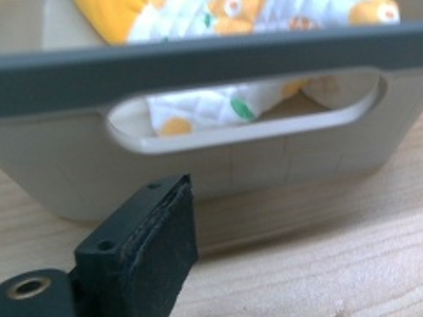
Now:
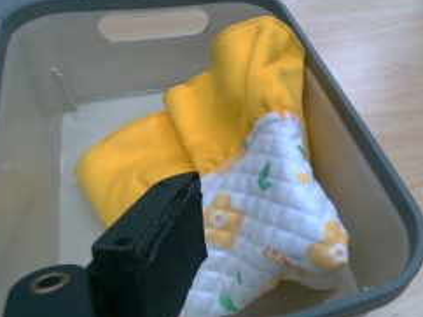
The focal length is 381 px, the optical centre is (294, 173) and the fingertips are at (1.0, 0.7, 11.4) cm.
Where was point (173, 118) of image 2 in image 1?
out of view
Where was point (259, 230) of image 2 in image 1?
[286, 4]
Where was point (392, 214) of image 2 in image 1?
out of view
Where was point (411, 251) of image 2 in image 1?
out of view
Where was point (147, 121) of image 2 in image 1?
out of view
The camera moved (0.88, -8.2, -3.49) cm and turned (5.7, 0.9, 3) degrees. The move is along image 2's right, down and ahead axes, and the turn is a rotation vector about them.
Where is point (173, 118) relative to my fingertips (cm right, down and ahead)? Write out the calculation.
Same point in image 1: out of view, so can't triangulate
Depth by eye: about 25.5 cm
Right of the camera = (x - centre x) * depth / focal length = (173 - 294) * 25.5 / 381 = -8.1 cm
Down from the camera = (y - centre y) * depth / focal length = (118 - 173) * 25.5 / 381 = -3.7 cm
Offset = (right, down, depth) - fingertips = (-8.1, -3.7, 25.5) - (1.0, 0.7, 11.4) = (-9.1, -4.4, 14.1) cm
Between the fingers? no
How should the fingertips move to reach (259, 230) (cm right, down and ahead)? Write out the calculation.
Same point in image 1: (286, 4)
Lens distortion: small
With the camera's turn undone = (286, 4) rotated by (-5.7, -0.9, -3) degrees = (273, 48)
Shift in y = 48 - 230 = -182 px
Pixels from centre = 48 - 173 = -125 px
Depth = (focal length * move down - pixels from centre * move ahead) / shift = (381 * (-8.2) - (-125) * (-3.49)) / (-182) = (-3124.2 - 436.25) / (-182) = -3560.45 / (-182) = 19.6 cm
Right of the camera = (x - centre x) * depth / focal length = (259 - 294) * 19.6 / 381 = -1.8 cm
Down from the camera = (y - centre y) * depth / focal length = (230 - 173) * 19.6 / 381 = 2.9 cm
Offset = (right, down, depth) - fingertips = (-1.8, 2.9, 19.6) - (1.0, 0.7, 11.4) = (-2.8, 2.2, 8.2) cm
Between the fingers? no
